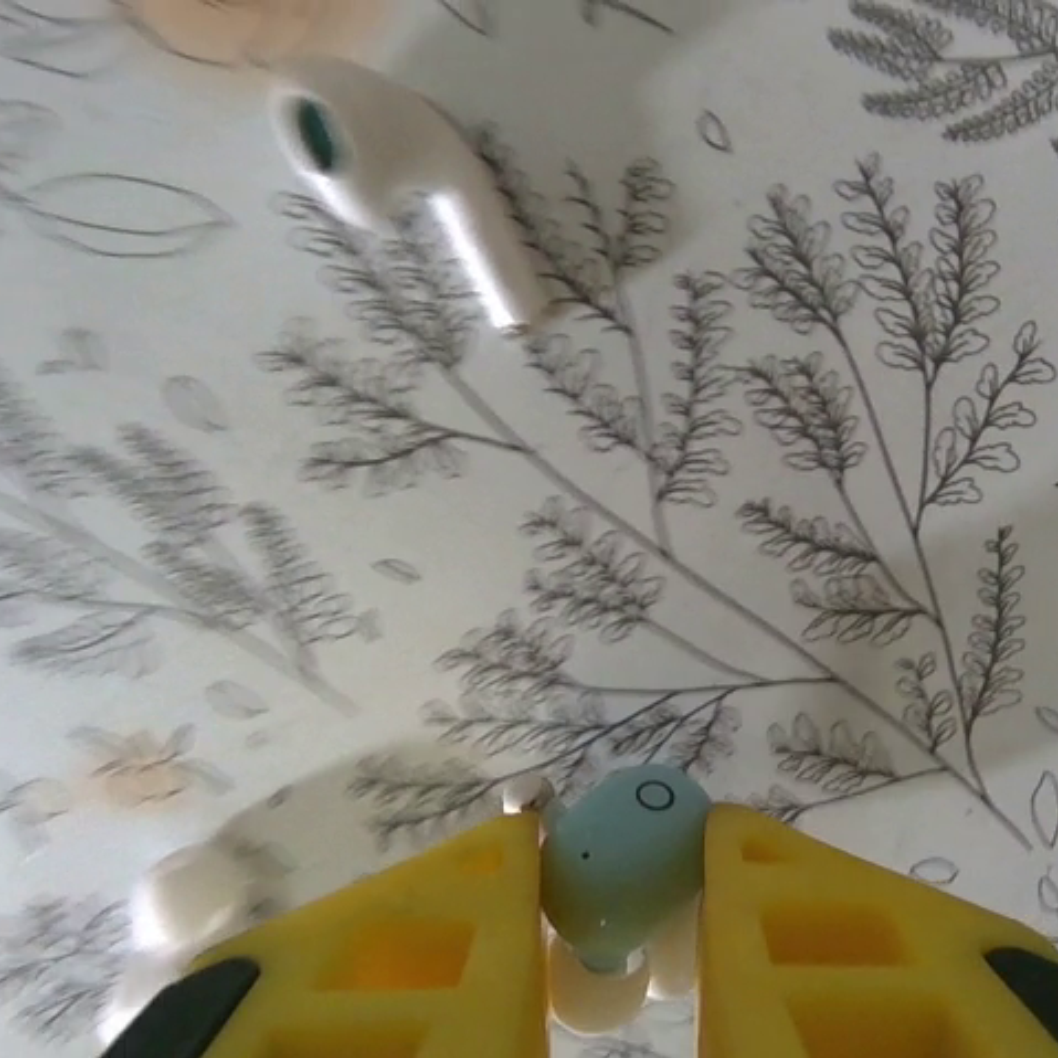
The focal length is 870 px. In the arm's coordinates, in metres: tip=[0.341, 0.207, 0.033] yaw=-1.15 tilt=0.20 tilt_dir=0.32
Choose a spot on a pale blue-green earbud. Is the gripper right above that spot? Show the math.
Pale blue-green earbud: pixel (635, 853)
Spot straight below the gripper: (618, 858)
Gap right in the image: about 0.001 m
Gap up in the image: about 0.005 m
Image right, in the arm's axes = (cos(yaw), sin(yaw)) = (cos(-1.15), sin(-1.15)) = (0.408, -0.913)
Image up, in the arm's axes = (-sin(yaw), cos(yaw)) = (0.913, 0.408)
Move = gap right * image right + gap up * image up = 0.001 * (0.408, -0.913) + 0.005 * (0.913, 0.408) = (0.005, 0.001) m
Goal = tip + move = (0.341, 0.207) + (0.005, 0.001) = (0.346, 0.208) m
Length of the move = sqrt(0.005^2 + 0.001^2) = 0.005 m
Lined up (within 0.02 m)? 0.005 < 0.02, so yes
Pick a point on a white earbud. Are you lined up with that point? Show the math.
White earbud: pixel (392, 166)
Spot straight below the gripper: (618, 858)
Gap right in the image: about -0.020 m
Gap up in the image: about 0.070 m
Image right, in the arm's axes = (cos(yaw), sin(yaw)) = (cos(-1.15), sin(-1.15)) = (0.408, -0.913)
Image up, in the arm's axes = (-sin(yaw), cos(yaw)) = (0.913, 0.408)
Move = gap right * image right + gap up * image up = -0.020 * (0.408, -0.913) + 0.070 * (0.913, 0.408) = (0.056, 0.047) m
Goal = tip + move = (0.341, 0.207) + (0.056, 0.047) = (0.397, 0.254) m
Length of the move = sqrt(0.056^2 + 0.047^2) = 0.073 m
Lined up (within 0.02 m)? 0.073 >= 0.02, so no
